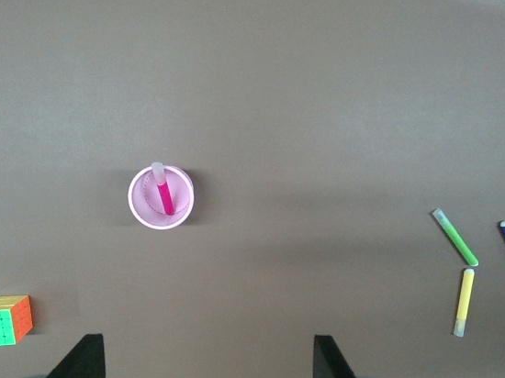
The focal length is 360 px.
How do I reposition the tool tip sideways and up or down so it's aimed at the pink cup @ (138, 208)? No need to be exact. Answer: 12 centimeters to the left, then 5 centimeters up.
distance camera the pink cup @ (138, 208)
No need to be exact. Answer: 51 centimeters.
